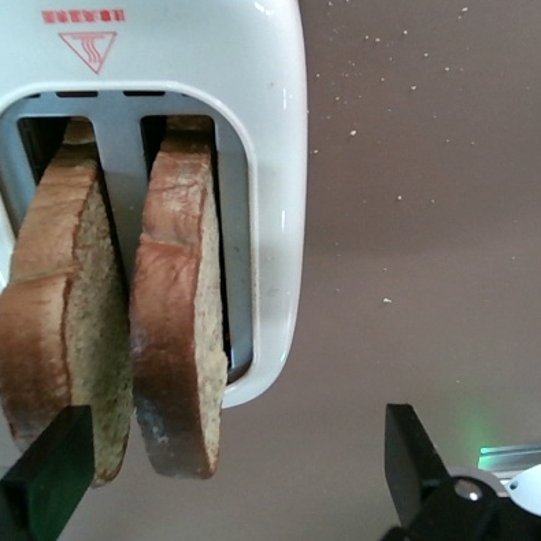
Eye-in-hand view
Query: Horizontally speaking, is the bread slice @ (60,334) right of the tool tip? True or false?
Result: False.
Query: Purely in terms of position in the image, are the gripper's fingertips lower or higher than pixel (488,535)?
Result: Higher.
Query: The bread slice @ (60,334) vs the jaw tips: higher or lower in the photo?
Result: Higher.
